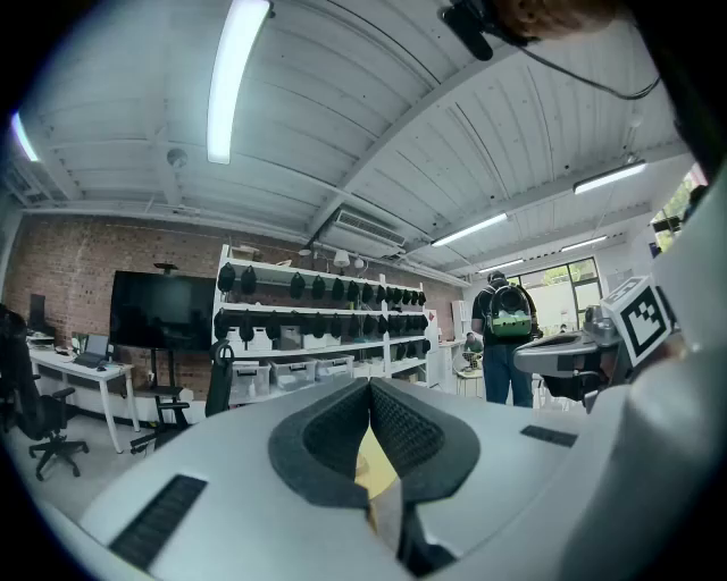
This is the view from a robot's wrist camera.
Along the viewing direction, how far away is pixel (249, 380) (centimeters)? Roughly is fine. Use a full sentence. The distance between the lens and pixel (249, 380) is 123 cm.
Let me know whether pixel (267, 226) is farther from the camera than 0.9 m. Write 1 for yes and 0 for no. 1
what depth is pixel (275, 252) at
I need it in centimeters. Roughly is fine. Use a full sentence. In camera coordinates, pixel (275, 252) has a depth of 225 cm.
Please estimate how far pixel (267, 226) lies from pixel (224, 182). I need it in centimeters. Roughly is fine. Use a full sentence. Measured in 3D, the distance from pixel (267, 226) to pixel (224, 182) is 80 cm.
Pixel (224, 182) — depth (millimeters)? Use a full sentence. Pixel (224, 182) sits 1503 mm from the camera.
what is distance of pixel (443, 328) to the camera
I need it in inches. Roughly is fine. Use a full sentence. Pixel (443, 328) sits 175 in from the camera.
